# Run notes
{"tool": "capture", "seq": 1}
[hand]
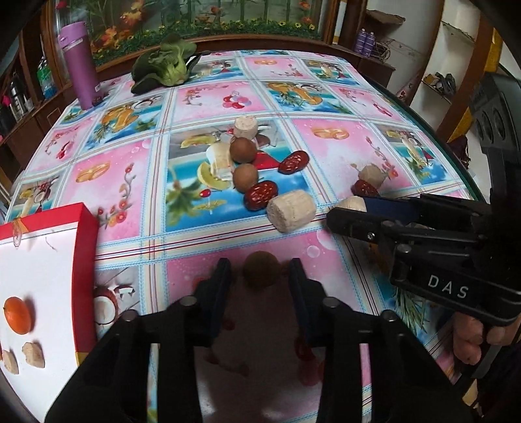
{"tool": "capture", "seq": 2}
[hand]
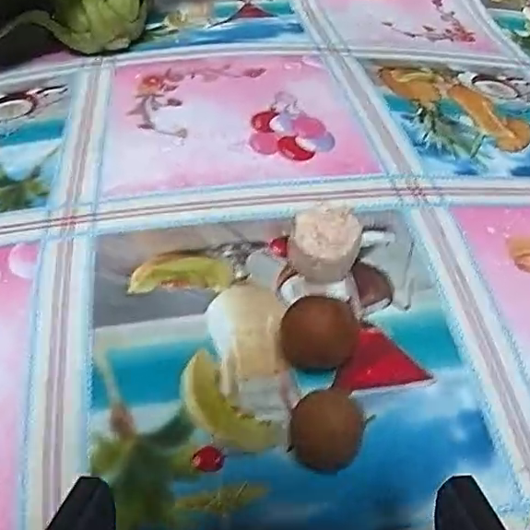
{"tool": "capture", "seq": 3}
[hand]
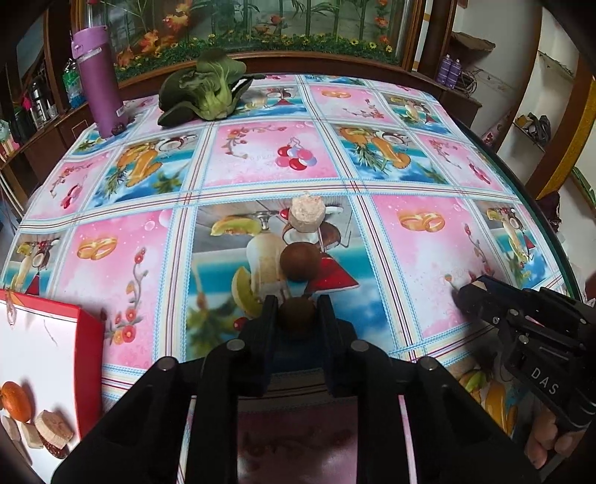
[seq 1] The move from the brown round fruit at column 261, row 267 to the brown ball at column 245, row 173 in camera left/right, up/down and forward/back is 1 centimetre left, 6 centimetres up and 3 centimetres forward.
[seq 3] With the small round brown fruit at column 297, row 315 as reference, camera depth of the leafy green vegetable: farther.
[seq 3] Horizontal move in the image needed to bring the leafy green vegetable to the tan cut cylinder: right.
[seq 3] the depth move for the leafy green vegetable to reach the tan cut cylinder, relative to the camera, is closer
